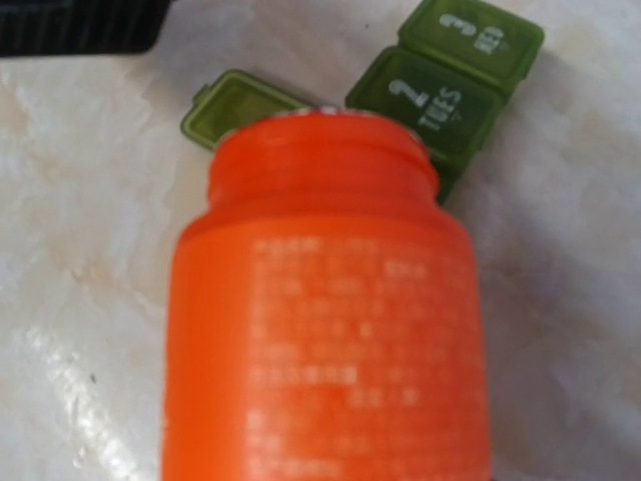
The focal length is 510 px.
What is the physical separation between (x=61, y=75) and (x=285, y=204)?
0.178m

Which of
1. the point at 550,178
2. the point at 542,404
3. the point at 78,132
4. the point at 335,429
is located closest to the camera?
the point at 335,429

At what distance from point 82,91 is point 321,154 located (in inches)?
6.25

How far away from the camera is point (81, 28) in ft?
0.251

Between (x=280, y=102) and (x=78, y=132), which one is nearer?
(x=280, y=102)

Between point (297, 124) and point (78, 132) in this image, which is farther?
point (78, 132)

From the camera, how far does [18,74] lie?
19.9cm

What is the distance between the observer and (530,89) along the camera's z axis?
167 millimetres

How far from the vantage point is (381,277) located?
61 mm

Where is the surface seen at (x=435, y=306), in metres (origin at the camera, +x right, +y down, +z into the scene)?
(0.015, 0.008, 0.063)

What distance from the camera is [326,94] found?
175mm

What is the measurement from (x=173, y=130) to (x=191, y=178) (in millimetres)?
22

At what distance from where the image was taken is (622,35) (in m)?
0.171

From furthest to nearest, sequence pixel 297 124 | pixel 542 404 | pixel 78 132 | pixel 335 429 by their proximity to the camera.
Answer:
pixel 78 132, pixel 542 404, pixel 297 124, pixel 335 429

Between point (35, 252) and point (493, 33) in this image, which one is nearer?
point (493, 33)

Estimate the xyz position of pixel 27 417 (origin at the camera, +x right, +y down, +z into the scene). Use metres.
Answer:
(-0.094, 0.058, 0.149)

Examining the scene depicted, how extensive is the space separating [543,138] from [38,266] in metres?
0.179

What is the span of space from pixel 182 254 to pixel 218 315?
1.5 cm

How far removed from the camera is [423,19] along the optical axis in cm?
15.0

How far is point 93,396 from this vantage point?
149 millimetres

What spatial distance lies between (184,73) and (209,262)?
5.56 inches

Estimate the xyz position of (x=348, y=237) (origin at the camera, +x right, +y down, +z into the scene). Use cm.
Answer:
(0.4, 0.0, 6.2)

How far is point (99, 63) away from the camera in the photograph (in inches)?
7.65
